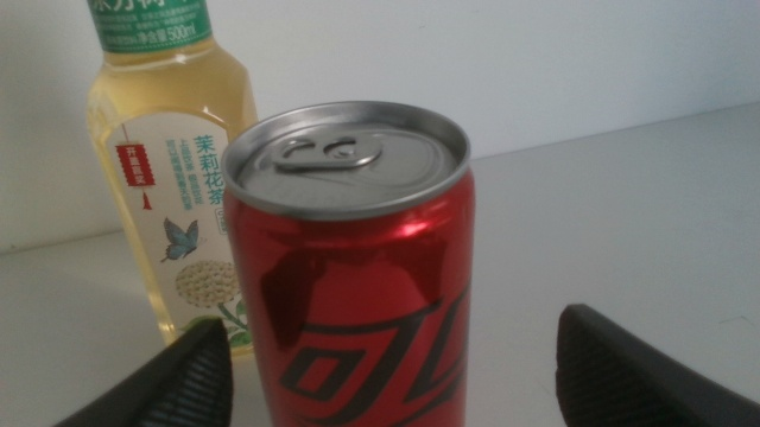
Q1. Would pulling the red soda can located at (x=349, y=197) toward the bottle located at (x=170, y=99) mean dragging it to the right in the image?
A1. no

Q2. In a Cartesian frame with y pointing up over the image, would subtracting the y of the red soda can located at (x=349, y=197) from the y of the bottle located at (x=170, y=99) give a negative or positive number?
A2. positive

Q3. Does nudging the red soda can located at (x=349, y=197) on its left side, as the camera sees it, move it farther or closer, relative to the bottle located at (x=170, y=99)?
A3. farther

